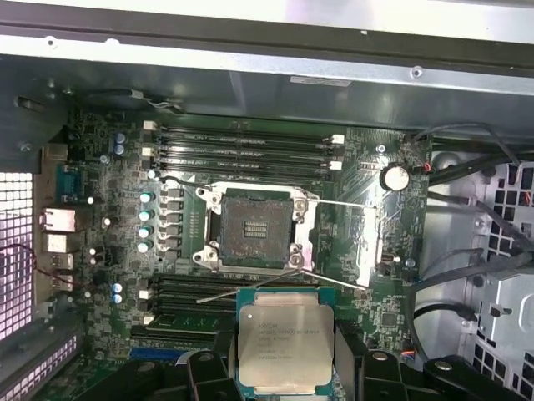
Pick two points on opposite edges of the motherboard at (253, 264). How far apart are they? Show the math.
True size ≈ 30.7 cm
Edges: (51, 253), (417, 273)
Apparent size = √((417 - 51)² + (273 - 253)²) = 367 px
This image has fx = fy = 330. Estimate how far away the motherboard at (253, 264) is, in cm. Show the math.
Distance = focal length × true size / apparent size = 330 × 30.7 / 367 = 27.6 cm
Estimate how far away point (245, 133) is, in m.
0.27
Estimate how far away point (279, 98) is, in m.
0.21
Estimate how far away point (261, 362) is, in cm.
14.5
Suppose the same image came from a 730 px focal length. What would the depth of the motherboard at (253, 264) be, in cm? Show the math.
Distance = focal length × true size / apparent size = 730 × 30.7 / 367 = 61.1 cm
